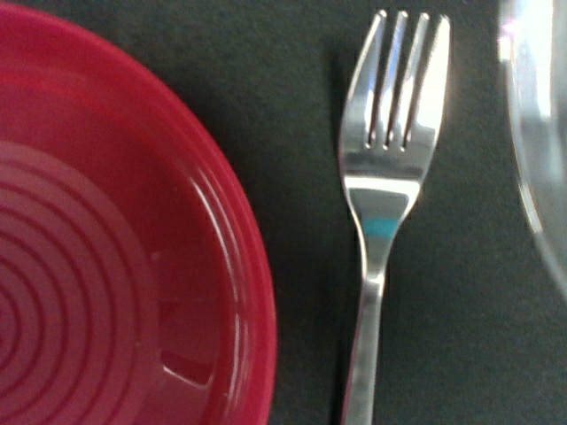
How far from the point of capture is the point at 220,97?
0.531 feet

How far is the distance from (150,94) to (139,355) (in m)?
0.076

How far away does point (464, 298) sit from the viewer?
0.525 feet

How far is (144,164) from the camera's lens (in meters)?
0.159

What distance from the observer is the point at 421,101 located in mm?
157

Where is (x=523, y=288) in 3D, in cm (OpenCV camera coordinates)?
(7.0, 2.2, 16.0)

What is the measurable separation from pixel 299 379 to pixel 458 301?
0.052 m

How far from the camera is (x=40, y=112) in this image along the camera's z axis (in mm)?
161

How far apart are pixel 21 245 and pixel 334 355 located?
0.322 feet

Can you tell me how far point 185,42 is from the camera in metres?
0.162

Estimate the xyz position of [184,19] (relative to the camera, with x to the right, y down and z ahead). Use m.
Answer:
(-0.030, -0.058, 0.163)

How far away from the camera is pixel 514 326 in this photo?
0.525 ft

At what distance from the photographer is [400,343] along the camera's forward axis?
0.526 ft

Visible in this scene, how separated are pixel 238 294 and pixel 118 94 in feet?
0.220

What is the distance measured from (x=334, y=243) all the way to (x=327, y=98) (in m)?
0.044

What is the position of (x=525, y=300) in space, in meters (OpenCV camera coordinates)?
(0.071, 0.026, 0.160)

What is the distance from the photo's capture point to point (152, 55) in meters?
0.162

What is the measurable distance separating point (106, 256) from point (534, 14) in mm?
144
